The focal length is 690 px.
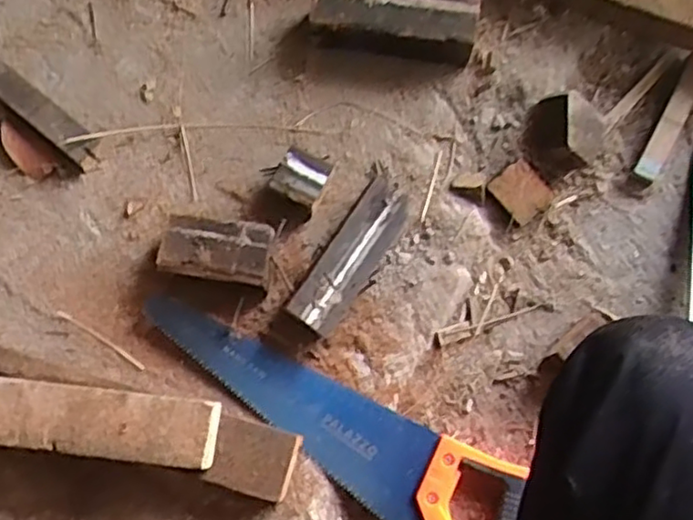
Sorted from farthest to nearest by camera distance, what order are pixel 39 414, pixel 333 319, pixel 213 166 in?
pixel 213 166 → pixel 333 319 → pixel 39 414

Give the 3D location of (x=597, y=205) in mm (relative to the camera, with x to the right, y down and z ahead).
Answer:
(272, -59, 748)

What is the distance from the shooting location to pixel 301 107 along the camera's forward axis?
735mm

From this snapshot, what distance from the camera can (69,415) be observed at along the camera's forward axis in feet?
1.890

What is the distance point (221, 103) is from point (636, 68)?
46.3 centimetres

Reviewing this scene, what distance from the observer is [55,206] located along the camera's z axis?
71.1 centimetres

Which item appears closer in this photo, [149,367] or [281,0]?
[149,367]

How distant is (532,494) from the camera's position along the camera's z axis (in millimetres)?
439

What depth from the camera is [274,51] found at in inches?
29.46

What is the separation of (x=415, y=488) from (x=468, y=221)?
0.269m

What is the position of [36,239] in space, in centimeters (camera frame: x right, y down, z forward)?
(-31.4, -2.1, 70.0)

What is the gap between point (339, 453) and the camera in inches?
25.45

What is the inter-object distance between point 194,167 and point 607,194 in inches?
17.44

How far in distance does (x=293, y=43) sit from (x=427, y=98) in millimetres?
155

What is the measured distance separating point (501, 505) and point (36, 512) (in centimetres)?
43.0

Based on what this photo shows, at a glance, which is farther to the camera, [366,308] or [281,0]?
[281,0]

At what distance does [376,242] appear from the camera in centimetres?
65.7

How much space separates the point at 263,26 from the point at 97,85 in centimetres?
19.2

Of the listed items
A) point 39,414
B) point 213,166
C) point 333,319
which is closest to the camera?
point 39,414

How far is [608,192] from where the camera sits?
0.746 meters

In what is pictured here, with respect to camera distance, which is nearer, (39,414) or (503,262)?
(39,414)

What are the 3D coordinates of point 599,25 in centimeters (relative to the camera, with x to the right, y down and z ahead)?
(27.9, -25.9, 76.1)

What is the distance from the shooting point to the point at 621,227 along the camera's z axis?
74.4 cm
